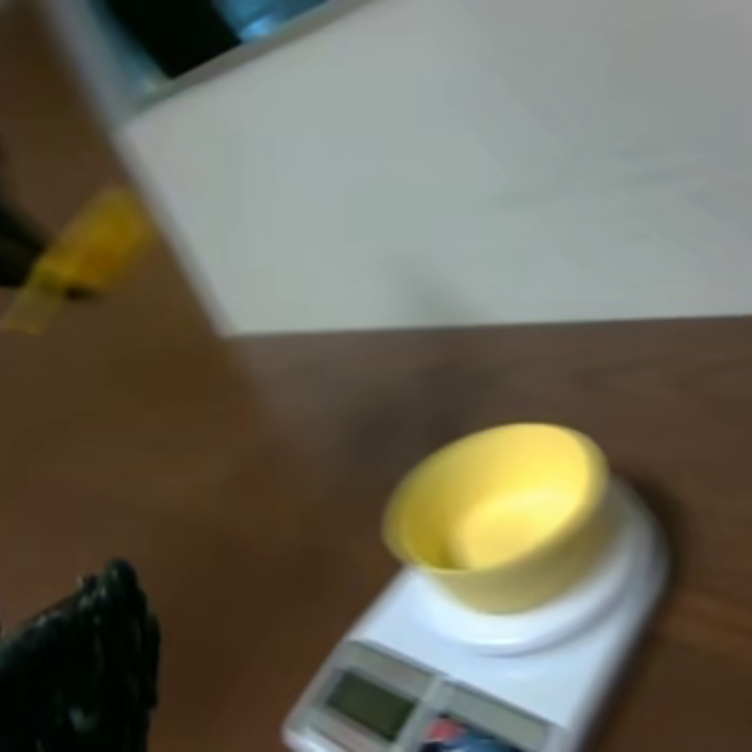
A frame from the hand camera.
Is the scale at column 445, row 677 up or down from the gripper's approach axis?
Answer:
Down.
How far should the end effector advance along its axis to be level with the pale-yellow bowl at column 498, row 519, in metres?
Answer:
Around 0.269 m.
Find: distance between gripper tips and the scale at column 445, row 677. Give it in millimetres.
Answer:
Around 295 mm.
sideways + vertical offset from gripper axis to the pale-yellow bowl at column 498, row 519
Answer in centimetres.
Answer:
Right 1.6 cm / down 18.3 cm.
